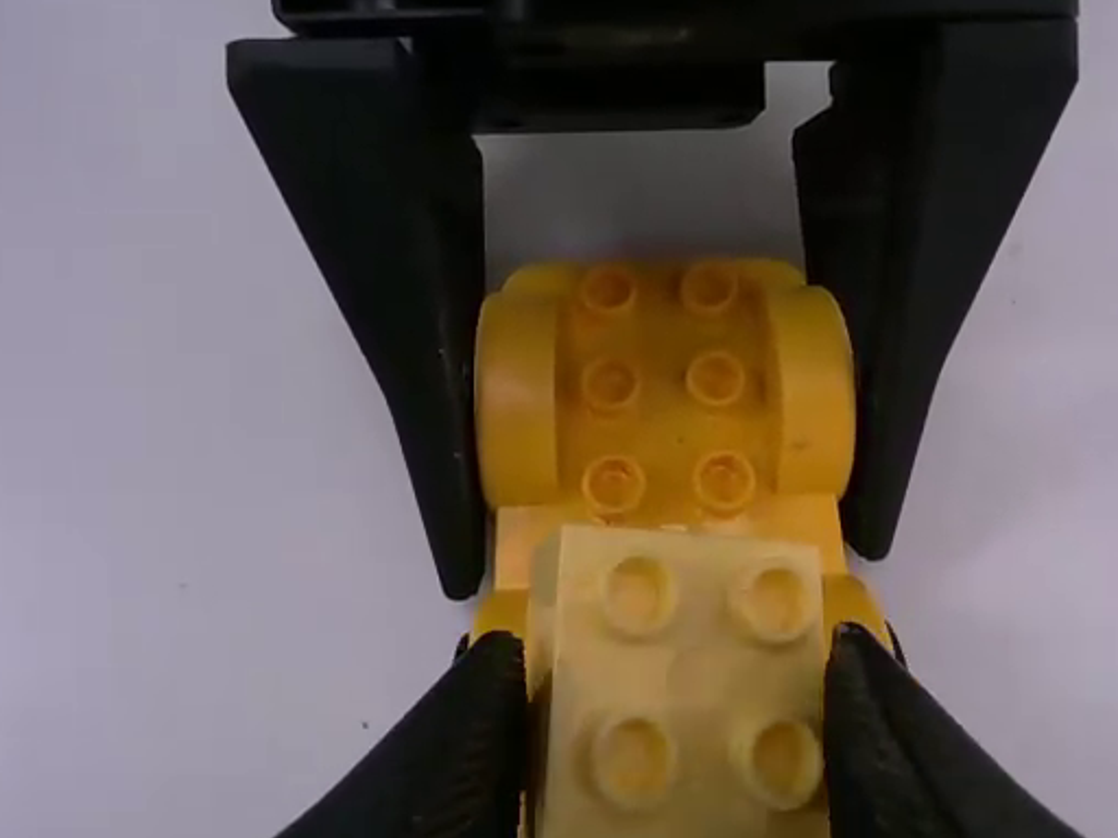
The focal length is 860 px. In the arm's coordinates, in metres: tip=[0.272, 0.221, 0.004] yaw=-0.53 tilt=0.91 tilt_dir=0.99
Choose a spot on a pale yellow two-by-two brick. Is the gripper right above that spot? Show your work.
Pale yellow two-by-two brick: at (697, 671)
Going straight down, the gripper lands at: (674, 677)
Error right in the picture ≈ 0.002 m
Error up in the picture ≈ 0.001 m
Picture right, in the arm's axes = (cos(yaw), sin(yaw)) = (cos(-0.53), sin(-0.53)) = (0.863, -0.506)
Picture up, in the arm's axes = (-sin(yaw), cos(yaw)) = (0.506, 0.863)
Move = error right × picture right + error up × picture up = 0.002 × (0.863, -0.506) + 0.001 × (0.506, 0.863) = (0.002, 0.000) m
Goal = tip + move = (0.272, 0.221) + (0.002, 0.000) = (0.274, 0.221) m
Length of the move = √(0.002² + 0.000²) = 0.002 m
Lined up (within 0.02 m)? 0.002 < 0.02, so yes
